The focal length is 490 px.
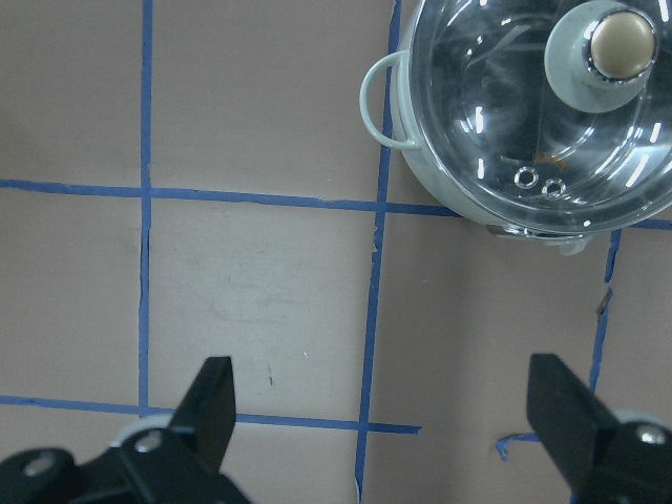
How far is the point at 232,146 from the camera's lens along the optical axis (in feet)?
1.61

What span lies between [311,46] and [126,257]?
28.4cm

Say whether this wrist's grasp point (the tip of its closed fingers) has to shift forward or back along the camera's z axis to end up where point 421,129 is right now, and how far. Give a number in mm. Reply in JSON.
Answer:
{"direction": "forward", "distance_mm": 195}

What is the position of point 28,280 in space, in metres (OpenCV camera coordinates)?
(-0.330, 0.032, 0.512)

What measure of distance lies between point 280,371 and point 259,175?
0.21 m

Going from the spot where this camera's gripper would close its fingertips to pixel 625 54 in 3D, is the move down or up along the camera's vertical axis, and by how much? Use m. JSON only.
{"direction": "up", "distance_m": 0.153}

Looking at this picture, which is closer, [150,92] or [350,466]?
[150,92]

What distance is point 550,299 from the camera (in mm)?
508

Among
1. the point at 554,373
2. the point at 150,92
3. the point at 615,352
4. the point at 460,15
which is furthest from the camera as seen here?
the point at 615,352

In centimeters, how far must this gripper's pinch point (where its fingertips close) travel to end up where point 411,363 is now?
37.4

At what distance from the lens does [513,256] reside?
502mm

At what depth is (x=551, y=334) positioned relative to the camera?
0.51 m

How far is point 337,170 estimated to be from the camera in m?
0.49

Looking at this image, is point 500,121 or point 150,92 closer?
point 500,121

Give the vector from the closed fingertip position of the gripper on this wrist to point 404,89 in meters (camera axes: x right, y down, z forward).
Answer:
(0.032, -0.155, 0.198)

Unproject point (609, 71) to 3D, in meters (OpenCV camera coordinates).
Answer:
(0.155, -0.105, 0.287)

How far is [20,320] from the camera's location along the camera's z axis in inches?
20.41

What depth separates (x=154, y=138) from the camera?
0.49 m

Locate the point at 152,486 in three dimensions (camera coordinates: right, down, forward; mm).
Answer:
(-33, 41, 86)

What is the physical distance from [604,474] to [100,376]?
547 mm

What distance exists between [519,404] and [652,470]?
1.544ft

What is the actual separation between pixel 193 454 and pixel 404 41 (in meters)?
0.34

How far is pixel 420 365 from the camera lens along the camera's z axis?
1.705 feet

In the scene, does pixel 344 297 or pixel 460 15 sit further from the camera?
pixel 344 297

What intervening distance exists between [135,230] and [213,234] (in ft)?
0.26

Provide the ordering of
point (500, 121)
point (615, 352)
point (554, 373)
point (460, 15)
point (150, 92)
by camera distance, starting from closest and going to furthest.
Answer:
point (554, 373) < point (460, 15) < point (500, 121) < point (150, 92) < point (615, 352)

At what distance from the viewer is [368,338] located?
517 mm
